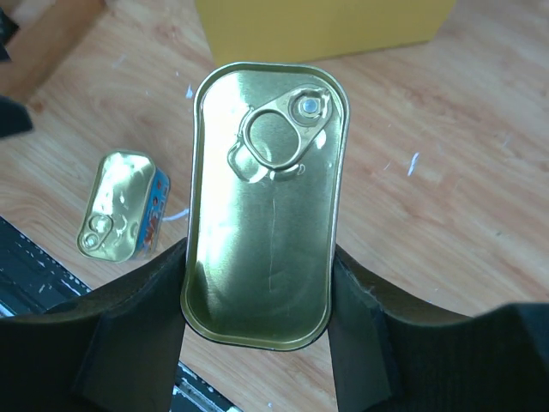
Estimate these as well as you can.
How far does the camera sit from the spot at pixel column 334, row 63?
Somewhere near 14.6 inches.
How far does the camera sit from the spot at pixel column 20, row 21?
Somewhere near 15.3 inches.
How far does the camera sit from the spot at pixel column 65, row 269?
Somewhere near 13.3 inches.
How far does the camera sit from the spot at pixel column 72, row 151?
Somewhere near 14.2 inches.
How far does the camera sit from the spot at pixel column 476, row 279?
Somewhere near 12.7 inches.
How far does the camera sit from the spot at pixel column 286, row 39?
Somewhere near 12.9 inches.
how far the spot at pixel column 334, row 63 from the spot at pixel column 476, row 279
roughly 10.6 inches
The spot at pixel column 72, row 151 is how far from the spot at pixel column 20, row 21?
Straight line: 7.0 inches.
